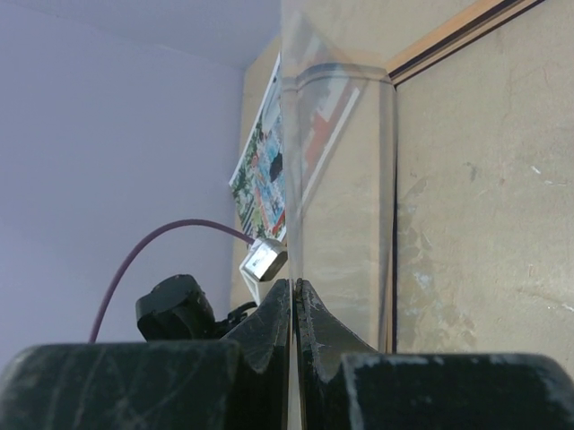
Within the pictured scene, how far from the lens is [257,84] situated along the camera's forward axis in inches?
33.09

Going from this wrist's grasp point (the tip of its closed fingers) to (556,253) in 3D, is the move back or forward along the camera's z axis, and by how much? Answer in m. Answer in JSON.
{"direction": "forward", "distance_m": 0.108}

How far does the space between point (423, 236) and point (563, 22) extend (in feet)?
0.65

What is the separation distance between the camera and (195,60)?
35.26 inches

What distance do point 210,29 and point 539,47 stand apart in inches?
26.18

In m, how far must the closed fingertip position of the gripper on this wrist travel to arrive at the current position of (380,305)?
0.28

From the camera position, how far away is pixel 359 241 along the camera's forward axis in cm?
43.3

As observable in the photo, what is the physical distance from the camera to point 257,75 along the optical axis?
2.779 feet

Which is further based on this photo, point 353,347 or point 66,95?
point 66,95

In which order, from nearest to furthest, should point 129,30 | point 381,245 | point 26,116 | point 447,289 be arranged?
point 447,289, point 381,245, point 26,116, point 129,30

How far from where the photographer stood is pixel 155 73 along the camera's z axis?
853mm

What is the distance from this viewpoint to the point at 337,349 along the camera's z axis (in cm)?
7.9

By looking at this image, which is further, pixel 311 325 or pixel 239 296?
pixel 239 296

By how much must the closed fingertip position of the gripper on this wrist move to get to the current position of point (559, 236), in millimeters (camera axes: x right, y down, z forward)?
(182, -13, 108)

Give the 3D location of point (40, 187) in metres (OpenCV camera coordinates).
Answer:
(-0.460, -0.051, 0.737)

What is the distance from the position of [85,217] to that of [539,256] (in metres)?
0.76

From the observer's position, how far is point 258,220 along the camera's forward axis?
74.1 cm

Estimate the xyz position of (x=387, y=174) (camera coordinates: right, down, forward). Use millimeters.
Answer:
(109, -45, 423)

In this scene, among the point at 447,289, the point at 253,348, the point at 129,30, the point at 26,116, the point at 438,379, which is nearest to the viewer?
the point at 438,379

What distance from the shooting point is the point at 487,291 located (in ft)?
0.98

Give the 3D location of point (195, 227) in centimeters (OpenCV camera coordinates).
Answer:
(-20.0, 2.8, 85.5)

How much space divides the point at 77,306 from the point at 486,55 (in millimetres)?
769

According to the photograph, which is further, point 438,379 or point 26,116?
point 26,116

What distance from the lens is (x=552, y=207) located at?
0.26 m

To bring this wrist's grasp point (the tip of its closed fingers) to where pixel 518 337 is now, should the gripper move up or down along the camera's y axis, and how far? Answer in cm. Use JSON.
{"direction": "down", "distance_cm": 6.0}

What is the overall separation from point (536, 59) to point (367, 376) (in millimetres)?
335

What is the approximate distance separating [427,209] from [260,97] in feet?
1.78
